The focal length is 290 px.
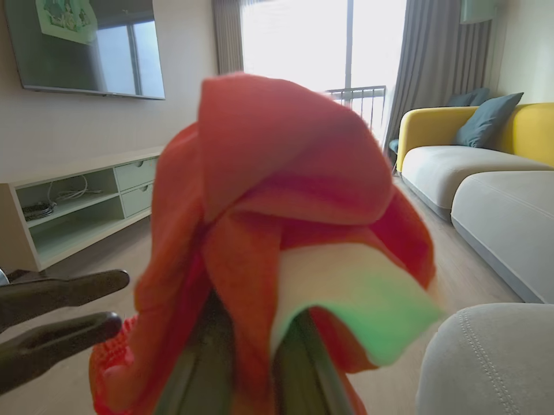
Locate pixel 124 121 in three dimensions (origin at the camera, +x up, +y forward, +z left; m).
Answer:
(0.629, 1.993, 1.114)

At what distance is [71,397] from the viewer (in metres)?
0.70

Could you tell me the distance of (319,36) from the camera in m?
3.48

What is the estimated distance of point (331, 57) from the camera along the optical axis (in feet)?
11.62

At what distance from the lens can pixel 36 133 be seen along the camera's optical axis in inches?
53.49

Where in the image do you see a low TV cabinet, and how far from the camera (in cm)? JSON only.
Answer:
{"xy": [68, 202], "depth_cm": 131.7}

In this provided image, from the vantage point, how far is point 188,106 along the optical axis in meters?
2.84

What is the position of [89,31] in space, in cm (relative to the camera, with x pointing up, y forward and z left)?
(108.8, 162.7, 115.0)

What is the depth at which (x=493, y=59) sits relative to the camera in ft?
9.39

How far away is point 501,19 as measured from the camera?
8.847 feet

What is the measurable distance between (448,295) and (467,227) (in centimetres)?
43.0

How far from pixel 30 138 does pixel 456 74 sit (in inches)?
147.06

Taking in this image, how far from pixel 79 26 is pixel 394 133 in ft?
10.35

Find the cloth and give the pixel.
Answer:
[277,189]

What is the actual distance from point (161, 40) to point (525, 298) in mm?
2948

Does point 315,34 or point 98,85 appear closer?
point 98,85

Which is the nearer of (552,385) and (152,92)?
(552,385)

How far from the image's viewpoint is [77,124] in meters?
1.61

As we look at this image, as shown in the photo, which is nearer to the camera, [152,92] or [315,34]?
[152,92]
